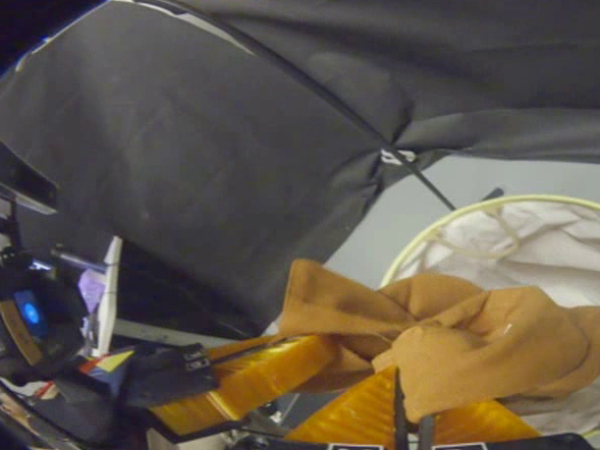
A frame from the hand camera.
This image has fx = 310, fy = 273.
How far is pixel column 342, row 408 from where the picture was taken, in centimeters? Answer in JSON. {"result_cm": 9.6}
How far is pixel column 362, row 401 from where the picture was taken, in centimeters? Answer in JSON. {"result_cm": 10.0}
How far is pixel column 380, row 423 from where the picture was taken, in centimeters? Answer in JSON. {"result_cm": 8.3}
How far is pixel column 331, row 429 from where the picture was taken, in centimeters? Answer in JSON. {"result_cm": 8.3}
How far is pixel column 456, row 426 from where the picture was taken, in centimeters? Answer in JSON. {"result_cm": 7.3}
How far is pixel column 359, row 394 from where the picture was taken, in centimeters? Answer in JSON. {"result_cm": 10.6}
